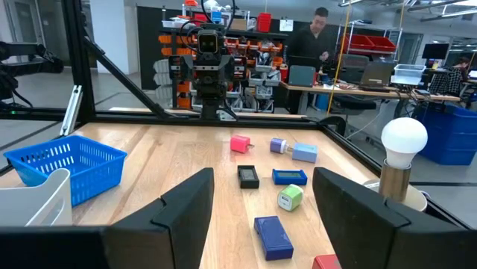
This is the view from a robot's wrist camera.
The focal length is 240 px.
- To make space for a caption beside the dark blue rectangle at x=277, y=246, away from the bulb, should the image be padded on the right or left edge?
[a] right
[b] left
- b
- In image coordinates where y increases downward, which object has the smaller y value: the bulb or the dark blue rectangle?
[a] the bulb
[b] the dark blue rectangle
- a
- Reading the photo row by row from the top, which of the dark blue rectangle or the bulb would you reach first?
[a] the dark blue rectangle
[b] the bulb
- b
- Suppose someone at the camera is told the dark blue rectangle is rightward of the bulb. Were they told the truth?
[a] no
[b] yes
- a
